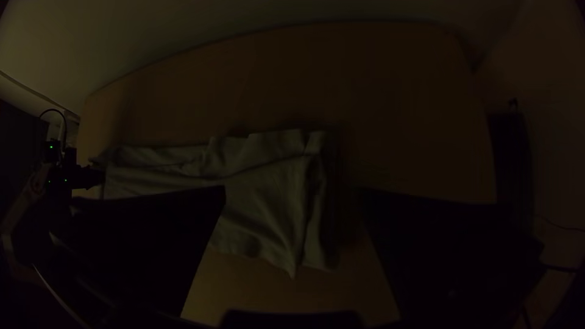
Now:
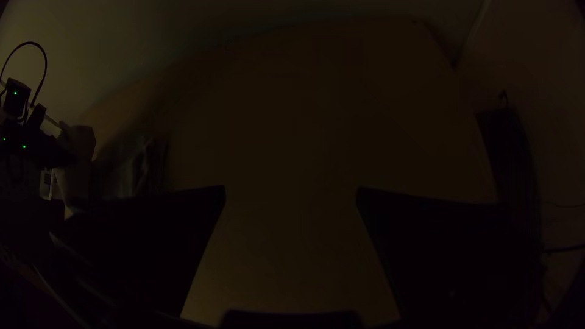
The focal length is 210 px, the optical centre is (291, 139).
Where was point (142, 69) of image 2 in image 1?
[152, 52]
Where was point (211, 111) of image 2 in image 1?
[235, 110]
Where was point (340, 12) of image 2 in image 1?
[373, 10]
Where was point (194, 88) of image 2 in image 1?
[214, 81]
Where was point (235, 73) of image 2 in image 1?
[261, 69]
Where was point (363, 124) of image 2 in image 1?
[392, 143]
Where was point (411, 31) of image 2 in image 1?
[444, 43]
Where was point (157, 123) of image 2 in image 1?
[173, 117]
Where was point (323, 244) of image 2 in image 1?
[345, 253]
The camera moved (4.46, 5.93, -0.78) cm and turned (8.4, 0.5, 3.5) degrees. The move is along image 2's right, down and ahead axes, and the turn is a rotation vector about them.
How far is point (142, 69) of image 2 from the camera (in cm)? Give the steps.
In image 1: (152, 52)
Lens distortion: too large to triangulate
Depth ≈ 46.7 cm
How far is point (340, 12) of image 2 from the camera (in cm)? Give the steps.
In image 1: (373, 10)
Lens distortion: too large to triangulate
Depth ≈ 40.5 cm
